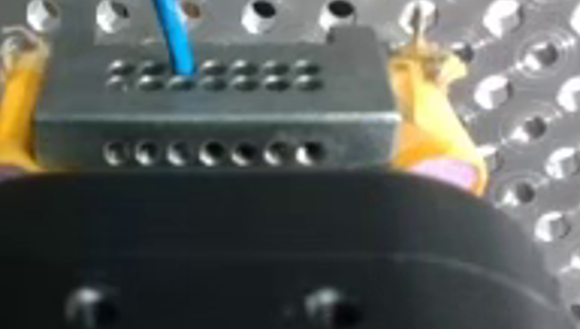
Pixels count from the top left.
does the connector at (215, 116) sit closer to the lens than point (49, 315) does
no

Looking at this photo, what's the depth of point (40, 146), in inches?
Roughly 4.6 inches.

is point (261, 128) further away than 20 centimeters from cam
no

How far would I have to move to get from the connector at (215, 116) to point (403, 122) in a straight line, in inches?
It's about 1.1 inches.

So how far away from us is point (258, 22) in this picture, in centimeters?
Around 24.5 centimeters.

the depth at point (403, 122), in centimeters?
Point (403, 122) sits about 12.6 centimeters away.

